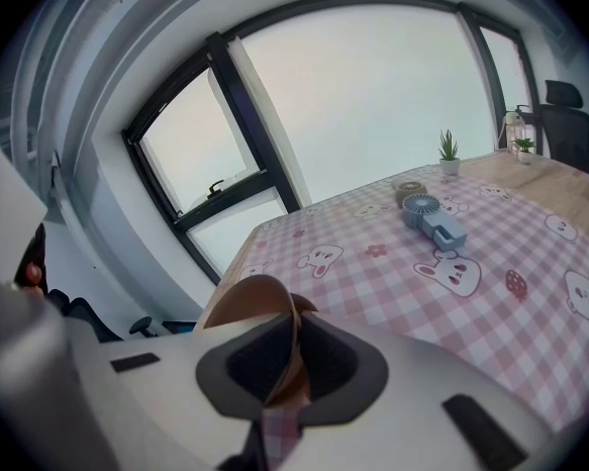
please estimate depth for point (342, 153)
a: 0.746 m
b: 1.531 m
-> a
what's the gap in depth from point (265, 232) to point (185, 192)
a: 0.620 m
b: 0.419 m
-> b
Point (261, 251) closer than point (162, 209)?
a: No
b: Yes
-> b
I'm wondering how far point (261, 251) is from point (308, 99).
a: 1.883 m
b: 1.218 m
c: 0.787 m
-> c
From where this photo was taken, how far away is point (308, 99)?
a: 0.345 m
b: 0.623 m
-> b
